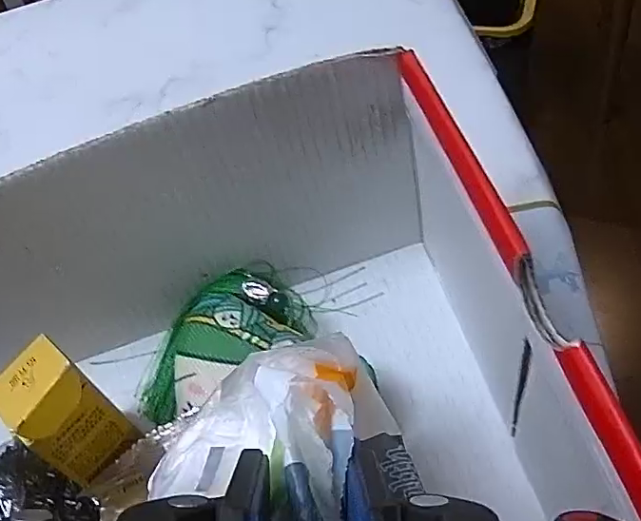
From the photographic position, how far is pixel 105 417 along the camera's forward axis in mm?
233

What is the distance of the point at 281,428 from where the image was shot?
0.420 ft

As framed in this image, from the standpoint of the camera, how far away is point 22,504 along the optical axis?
0.788 ft

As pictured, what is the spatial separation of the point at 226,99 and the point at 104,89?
0.229m

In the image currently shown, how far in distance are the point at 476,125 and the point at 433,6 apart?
11.1 centimetres

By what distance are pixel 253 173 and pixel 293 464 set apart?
152mm

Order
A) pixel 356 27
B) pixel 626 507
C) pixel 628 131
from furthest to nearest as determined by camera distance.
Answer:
1. pixel 628 131
2. pixel 356 27
3. pixel 626 507

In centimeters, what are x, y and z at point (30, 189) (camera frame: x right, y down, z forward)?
(-10.1, -2.6, 23.4)

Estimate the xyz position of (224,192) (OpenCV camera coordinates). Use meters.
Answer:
(-0.035, -0.025, 0.262)

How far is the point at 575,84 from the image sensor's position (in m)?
1.424

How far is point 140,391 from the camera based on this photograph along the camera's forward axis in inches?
11.61

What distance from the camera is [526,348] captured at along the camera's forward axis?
0.645 feet

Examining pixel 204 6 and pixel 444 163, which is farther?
pixel 204 6

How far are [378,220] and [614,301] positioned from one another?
3.082ft

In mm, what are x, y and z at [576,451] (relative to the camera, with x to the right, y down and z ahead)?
(68, 50, 174)

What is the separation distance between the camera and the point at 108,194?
0.809 ft

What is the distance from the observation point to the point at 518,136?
0.343m

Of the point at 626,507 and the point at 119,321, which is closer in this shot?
the point at 626,507

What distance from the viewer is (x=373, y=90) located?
0.243 m

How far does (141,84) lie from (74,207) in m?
0.200

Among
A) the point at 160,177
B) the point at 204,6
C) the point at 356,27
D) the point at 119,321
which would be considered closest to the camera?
the point at 160,177

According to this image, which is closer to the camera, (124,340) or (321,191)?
(321,191)

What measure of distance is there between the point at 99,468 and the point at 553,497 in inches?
6.29
